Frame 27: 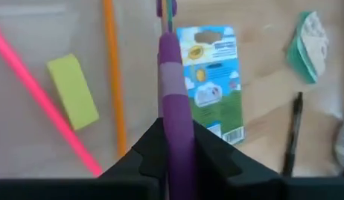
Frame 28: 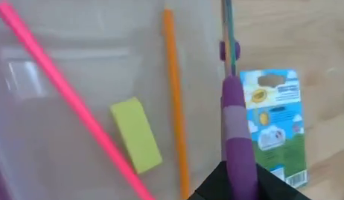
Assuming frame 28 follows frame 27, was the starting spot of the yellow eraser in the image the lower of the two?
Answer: no
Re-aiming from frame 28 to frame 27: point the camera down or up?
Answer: down
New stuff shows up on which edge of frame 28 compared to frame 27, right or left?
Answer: left
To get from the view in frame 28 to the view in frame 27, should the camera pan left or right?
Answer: right
